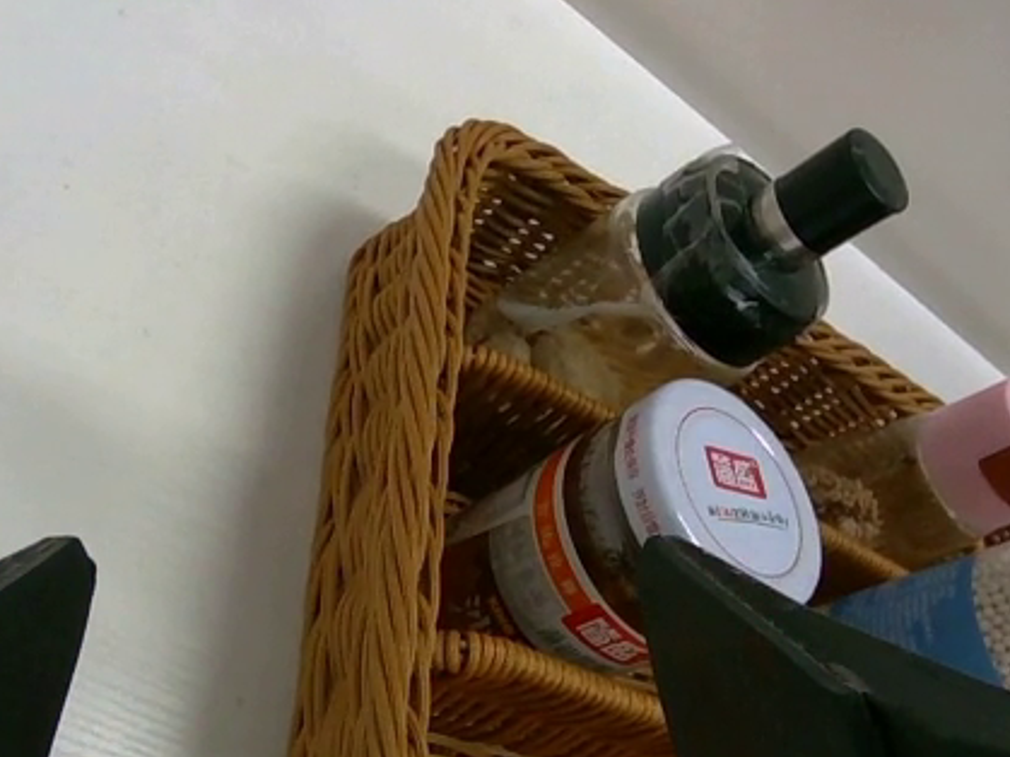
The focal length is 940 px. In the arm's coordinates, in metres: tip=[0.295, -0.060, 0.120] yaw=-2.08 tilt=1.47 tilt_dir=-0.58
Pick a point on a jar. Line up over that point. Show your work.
Jar: at (538, 567)
Spot straight below the gripper: (121, 723)
Error right in the picture ≈ 0.077 m
Error up in the picture ≈ 0.036 m
Picture right, in the arm's axes = (cos(yaw), sin(yaw)) = (cos(-2.08), sin(-2.08)) = (-0.487, -0.873)
Picture up, in the arm's axes = (-sin(yaw), cos(yaw)) = (0.873, -0.487)
Move = error right × picture right + error up × picture up = 0.077 × (-0.487, -0.873) + 0.036 × (0.873, -0.487) = (-0.006, -0.085) m
Target = tip + move = (0.295, -0.060) + (-0.006, -0.085) = (0.289, -0.145) m
Distance to move = √((-0.006)² + (-0.085)²) = 0.085 m
Lined up already (within 0.02 m)? 0.085 ≥ 0.02, so no
